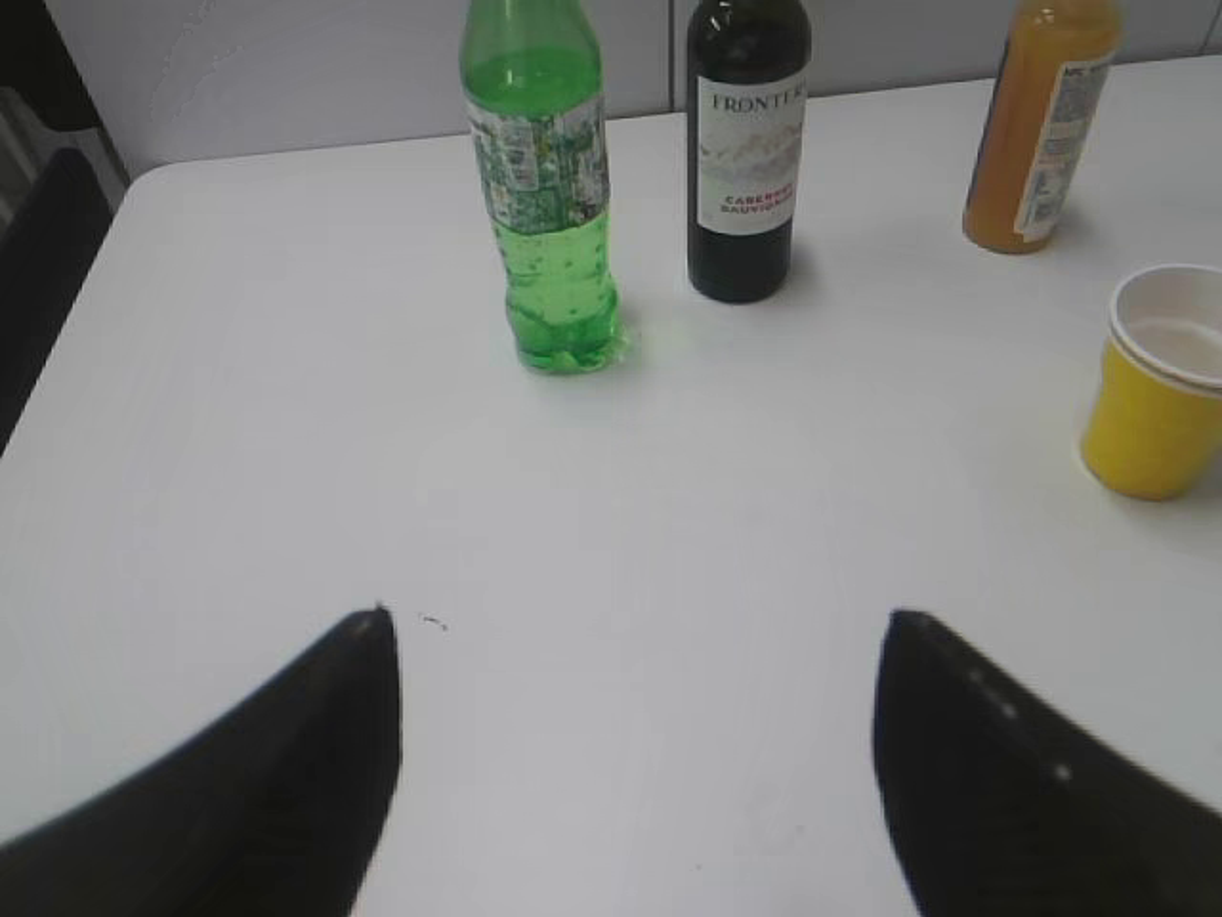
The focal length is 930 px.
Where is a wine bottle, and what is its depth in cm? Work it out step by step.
Location: (745, 148)
Edge pixels: (688, 149), (801, 153)
Span in pixels = √((801 - 688)² + (153 - 149)²) = 113 px
True span ≈ 5.7 cm
Depth = focal length × true span / span in pixels = 930 × 5.7 / 113 = 46.9 cm
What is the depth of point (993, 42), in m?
0.689
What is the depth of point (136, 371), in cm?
52.5
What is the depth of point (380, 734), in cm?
11.1
